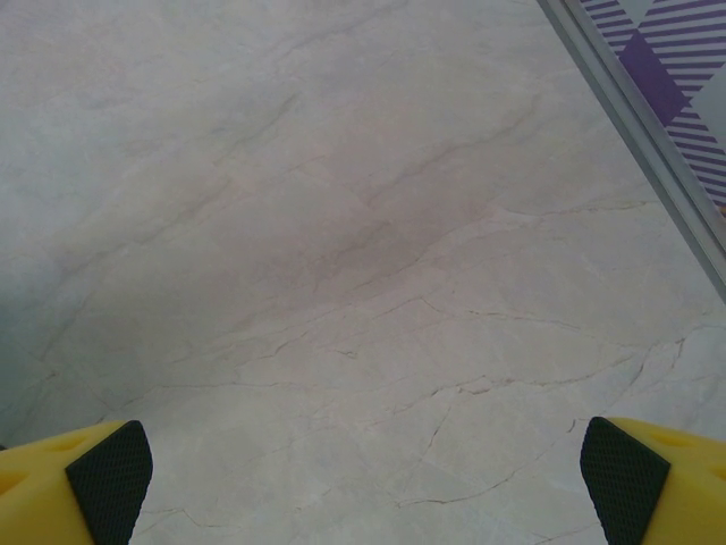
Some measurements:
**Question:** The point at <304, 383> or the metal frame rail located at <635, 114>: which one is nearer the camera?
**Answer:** point at <304, 383>

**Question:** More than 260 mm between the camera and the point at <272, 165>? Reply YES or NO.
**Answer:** YES.

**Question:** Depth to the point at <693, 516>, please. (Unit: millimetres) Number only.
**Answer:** 63

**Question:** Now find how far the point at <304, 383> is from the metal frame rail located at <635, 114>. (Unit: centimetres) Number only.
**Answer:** 36.3

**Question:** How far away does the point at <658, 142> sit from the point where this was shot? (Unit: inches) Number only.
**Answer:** 15.0

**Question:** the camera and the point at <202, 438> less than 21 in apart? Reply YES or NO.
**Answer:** YES.

